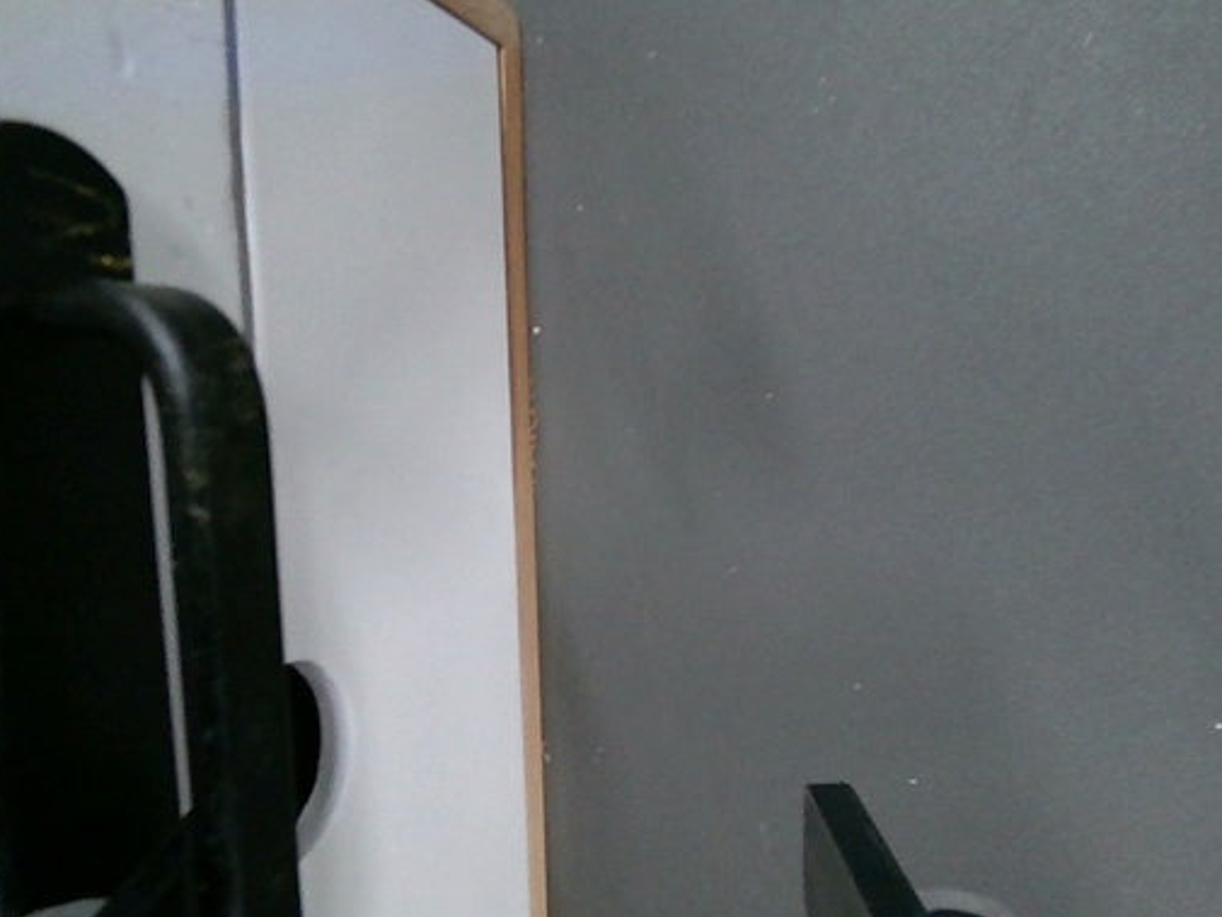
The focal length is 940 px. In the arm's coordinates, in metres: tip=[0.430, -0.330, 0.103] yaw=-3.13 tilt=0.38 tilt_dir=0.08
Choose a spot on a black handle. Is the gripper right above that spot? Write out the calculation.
Black handle: pixel (209, 630)
Going straight down, the gripper lands at: (701, 668)
Gap right in the picture ≈ -0.015 m
Gap up in the picture ≈ 0.051 m
Picture right, in the arm's axes = (cos(yaw), sin(yaw)) = (cos(-3.13), sin(-3.13)) = (-1.000, -0.012)
Picture up, in the arm's axes = (-sin(yaw), cos(yaw)) = (0.012, -1.000)
Move = gap right × picture right + gap up × picture up = -0.015 × (-1.000, -0.012) + 0.051 × (0.012, -1.000) = (0.016, -0.051) m
Goal = tip + move = (0.430, -0.330) + (0.016, -0.051) = (0.446, -0.381) m
Distance to move = √(0.016² + (-0.051)²) = 0.053 m
Lined up (within 0.02 m)? 0.053 ≥ 0.02, so no
